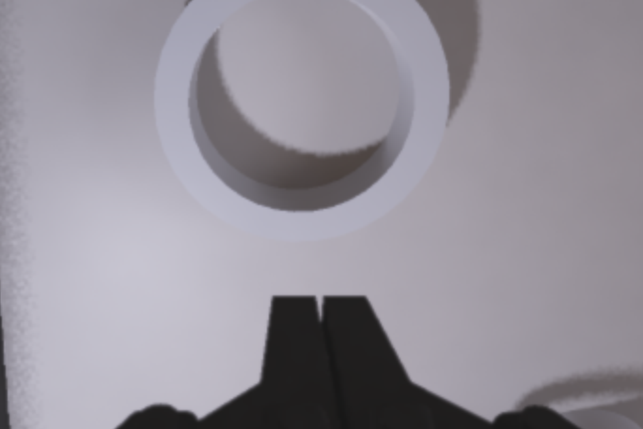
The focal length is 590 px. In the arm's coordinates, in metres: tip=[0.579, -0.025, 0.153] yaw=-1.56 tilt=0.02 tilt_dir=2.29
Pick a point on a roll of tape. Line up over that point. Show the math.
Roll of tape: at (350, 190)
Spot straight below the gripper: (288, 130)
Gap right in the picture: about 0.023 m
Gap up in the picture: about -0.018 m
Picture right, in the arm's axes = (cos(yaw), sin(yaw)) = (cos(-1.56), sin(-1.56)) = (0.011, -1.000)
Picture up, in the arm's axes = (-sin(yaw), cos(yaw)) = (1.000, 0.011)
Move = gap right * picture right + gap up * picture up = 0.023 * (0.011, -1.000) + (-0.018) * (1.000, 0.011) = (-0.018, -0.023) m
Target = tip + move = (0.579, -0.025) + (-0.018, -0.023) = (0.561, -0.048) m
Distance to move = sqrt((-0.018)^2 + (-0.023)^2) = 0.029 m
Lined up before the move (within 0.02 m)? 0.029 >= 0.02, so no
